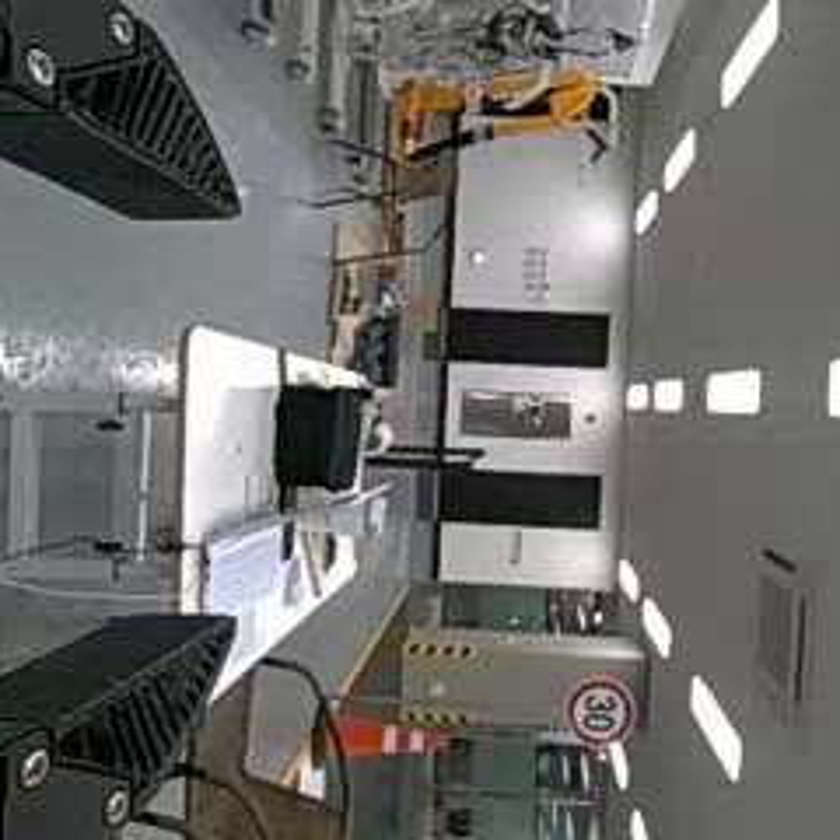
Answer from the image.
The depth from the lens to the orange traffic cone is 4.65 metres.
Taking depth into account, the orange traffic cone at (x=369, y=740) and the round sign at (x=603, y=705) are 1.56 metres apart.
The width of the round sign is 0.45 metres.
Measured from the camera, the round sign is 5.09 metres away.
